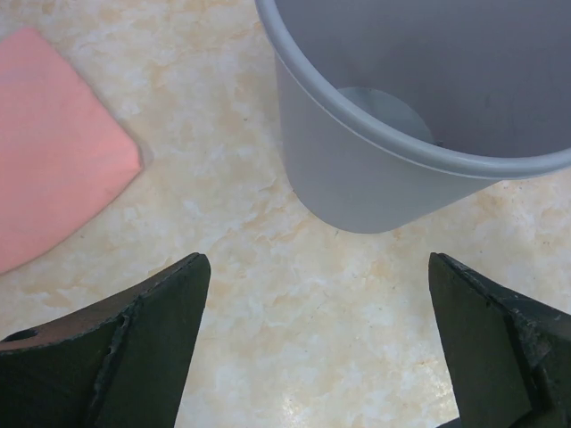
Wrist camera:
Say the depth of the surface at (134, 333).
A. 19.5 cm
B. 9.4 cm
B
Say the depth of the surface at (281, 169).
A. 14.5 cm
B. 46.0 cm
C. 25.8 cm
B
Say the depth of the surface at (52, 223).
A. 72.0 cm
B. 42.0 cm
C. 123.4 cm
B
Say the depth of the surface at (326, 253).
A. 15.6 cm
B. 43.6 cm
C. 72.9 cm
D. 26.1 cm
B
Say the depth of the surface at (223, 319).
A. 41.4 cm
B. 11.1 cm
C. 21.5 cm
A
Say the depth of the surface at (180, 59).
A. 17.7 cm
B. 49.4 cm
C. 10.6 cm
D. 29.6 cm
B
